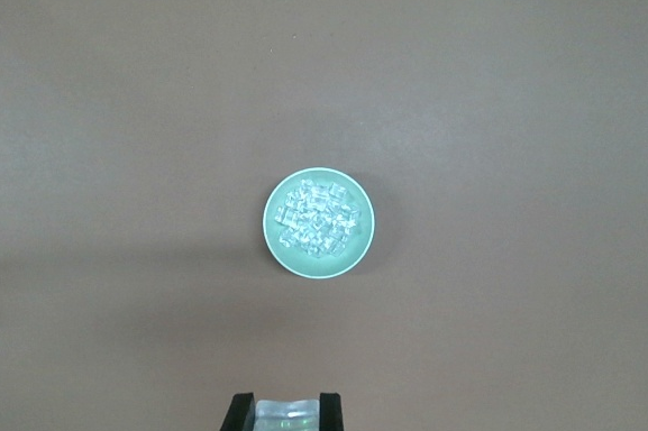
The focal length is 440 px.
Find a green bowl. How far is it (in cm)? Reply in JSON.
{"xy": [303, 265], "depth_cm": 55.3}
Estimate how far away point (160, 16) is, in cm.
53.6
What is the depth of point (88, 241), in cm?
58.9
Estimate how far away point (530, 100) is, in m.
0.543
